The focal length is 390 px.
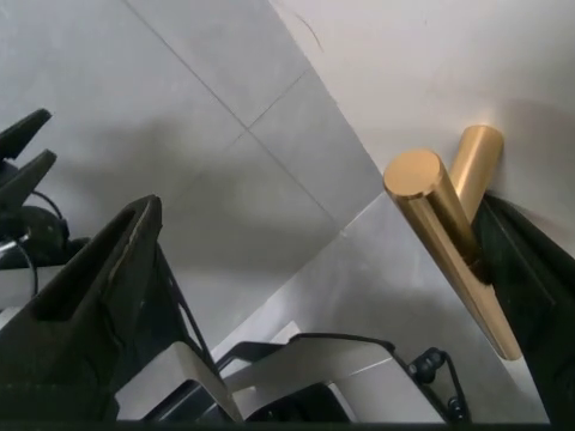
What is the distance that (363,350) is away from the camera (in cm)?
69.9

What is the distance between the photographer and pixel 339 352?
0.701 m

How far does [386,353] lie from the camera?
2.203 feet

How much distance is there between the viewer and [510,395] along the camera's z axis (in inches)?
25.17
